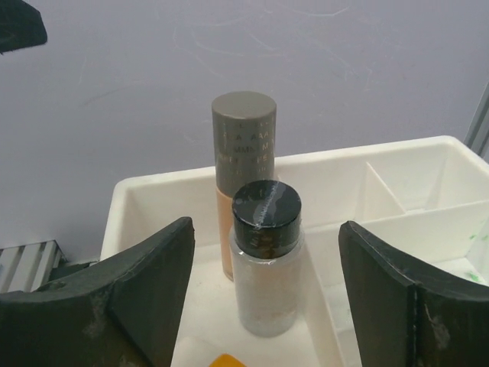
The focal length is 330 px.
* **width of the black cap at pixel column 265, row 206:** 1.0 in.
